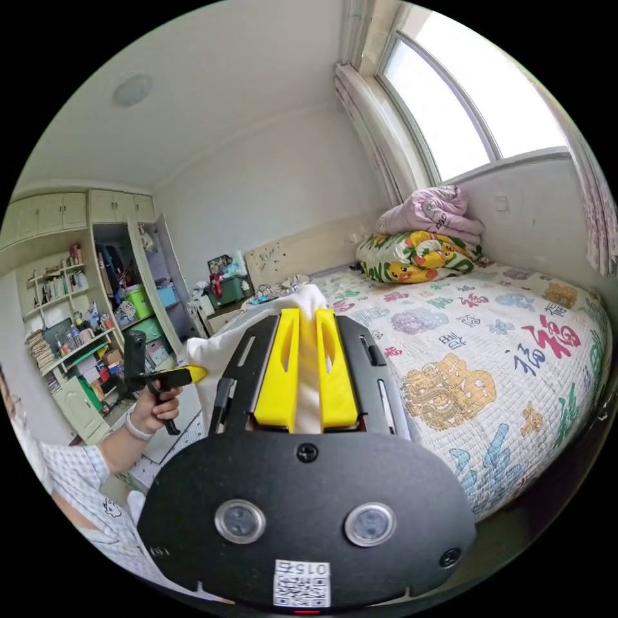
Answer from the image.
Input: If I'm looking through this camera, how far away is point (451, 288) in cm? Tell me briefly.
Output: That's 75 centimetres.
Input: How far is point (355, 269) from where the picture was taken in cm? Tell me briefly.
Output: Somewhere near 203 centimetres.
Input: Camera distance of point (163, 212) in cm? Tell me briefly.
Output: Point (163, 212) sits about 228 centimetres away.
Input: Please determine how far apart point (228, 250) and point (451, 288) are. In cm, please. Tell me briefly.
Output: It's about 273 centimetres.
Input: Tell me the distance from the viewpoint to point (300, 243). In cm, please. Tell me briefly.
Output: 240 centimetres from the camera.
Input: Point (304, 235) to point (300, 243), how far in cm? Tell me briefly.
Output: Straight line: 12 centimetres.
Input: Is the separation between point (246, 288) and the camera under 100 centimetres? Return a boolean.
Output: False
